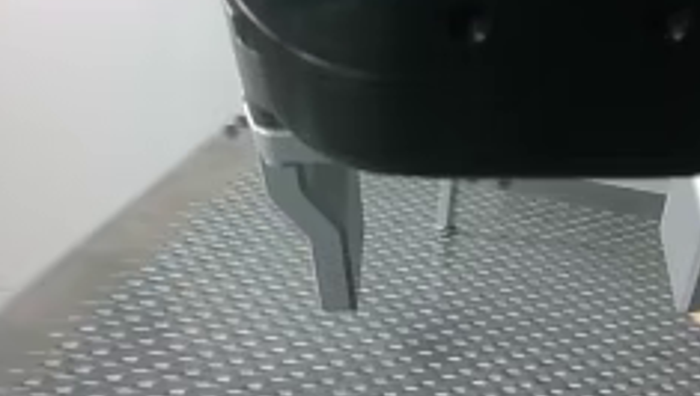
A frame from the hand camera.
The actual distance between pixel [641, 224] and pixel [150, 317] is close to 1.4 feet.
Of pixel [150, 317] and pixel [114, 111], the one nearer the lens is pixel [150, 317].
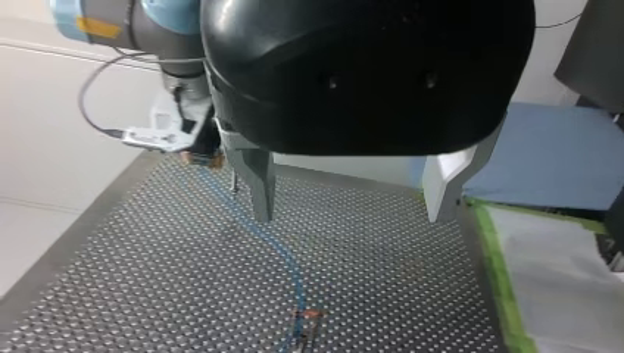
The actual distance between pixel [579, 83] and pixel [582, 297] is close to 2.8 feet.
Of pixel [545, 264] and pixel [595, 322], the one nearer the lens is pixel [595, 322].
